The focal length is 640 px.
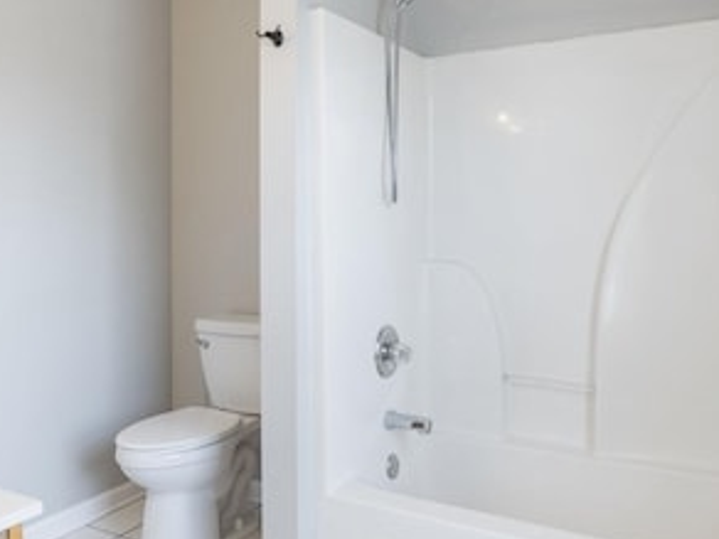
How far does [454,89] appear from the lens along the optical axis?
7.70ft

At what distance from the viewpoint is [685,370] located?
2069 millimetres

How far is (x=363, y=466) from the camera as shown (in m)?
2.04

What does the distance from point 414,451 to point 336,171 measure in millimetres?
1049

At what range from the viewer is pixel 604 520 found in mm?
2094

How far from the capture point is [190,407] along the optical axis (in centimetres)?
268

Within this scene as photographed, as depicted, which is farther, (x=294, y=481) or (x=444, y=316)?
(x=444, y=316)

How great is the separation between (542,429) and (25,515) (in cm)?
177

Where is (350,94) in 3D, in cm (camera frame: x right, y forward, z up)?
(-3, 195, 54)

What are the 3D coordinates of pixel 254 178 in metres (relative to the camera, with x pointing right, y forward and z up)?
(-0.45, 2.67, 0.39)

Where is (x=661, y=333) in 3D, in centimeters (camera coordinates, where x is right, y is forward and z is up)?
(94, 210, -20)

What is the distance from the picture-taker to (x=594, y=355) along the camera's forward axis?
2.18 m

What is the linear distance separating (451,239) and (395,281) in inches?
12.0

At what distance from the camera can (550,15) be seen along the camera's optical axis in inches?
88.3

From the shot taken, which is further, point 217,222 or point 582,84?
point 217,222

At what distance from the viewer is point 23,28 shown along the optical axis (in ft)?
7.16

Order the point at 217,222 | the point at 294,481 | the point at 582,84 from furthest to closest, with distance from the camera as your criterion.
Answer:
the point at 217,222
the point at 582,84
the point at 294,481

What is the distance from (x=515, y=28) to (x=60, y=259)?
6.16 feet

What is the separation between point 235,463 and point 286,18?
1664 mm

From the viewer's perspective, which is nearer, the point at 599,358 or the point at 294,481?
the point at 294,481

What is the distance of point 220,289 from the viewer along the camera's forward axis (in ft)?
9.06

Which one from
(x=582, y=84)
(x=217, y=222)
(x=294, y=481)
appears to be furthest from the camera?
(x=217, y=222)

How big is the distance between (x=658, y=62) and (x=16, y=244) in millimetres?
2228
